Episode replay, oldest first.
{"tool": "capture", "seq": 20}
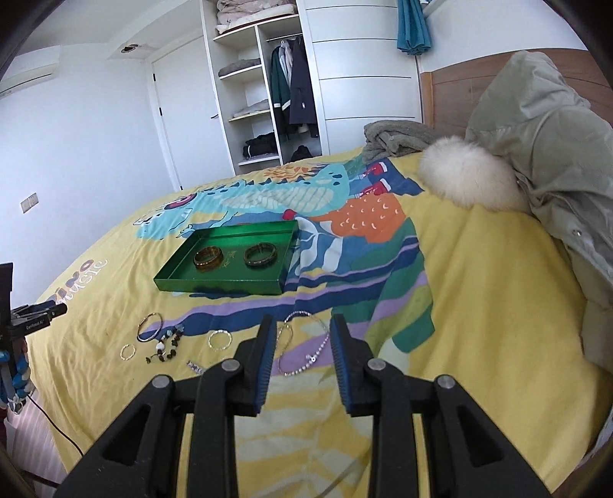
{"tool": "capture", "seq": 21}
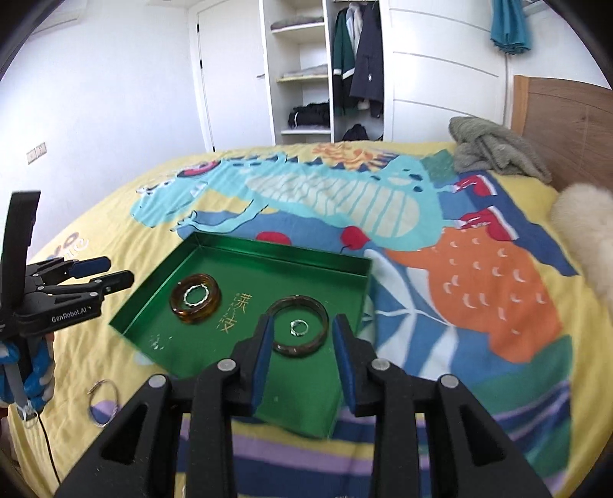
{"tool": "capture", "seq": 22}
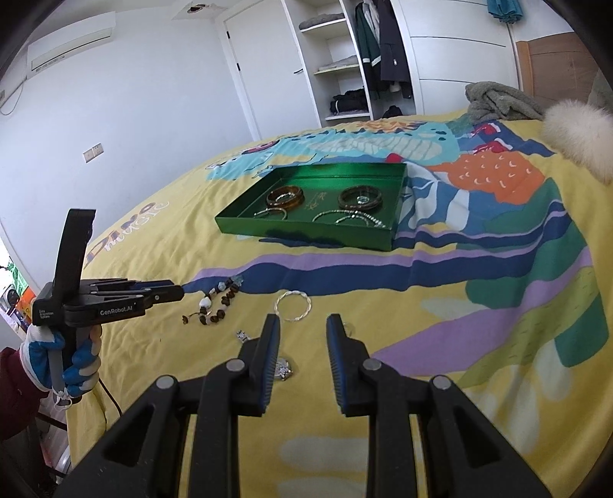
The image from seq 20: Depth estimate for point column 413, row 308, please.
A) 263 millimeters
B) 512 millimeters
A)
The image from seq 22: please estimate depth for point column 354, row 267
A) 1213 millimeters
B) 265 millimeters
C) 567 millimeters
B)
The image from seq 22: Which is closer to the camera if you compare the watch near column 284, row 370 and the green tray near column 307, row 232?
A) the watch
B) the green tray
A)
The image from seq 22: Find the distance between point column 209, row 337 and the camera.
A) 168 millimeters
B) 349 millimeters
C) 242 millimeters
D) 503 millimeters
C)
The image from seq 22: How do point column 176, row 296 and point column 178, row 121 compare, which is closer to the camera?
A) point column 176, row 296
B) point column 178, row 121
A)
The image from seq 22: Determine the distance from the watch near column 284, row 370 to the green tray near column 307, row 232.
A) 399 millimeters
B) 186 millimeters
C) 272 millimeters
B)
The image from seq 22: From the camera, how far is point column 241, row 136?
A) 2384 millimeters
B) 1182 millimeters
A)
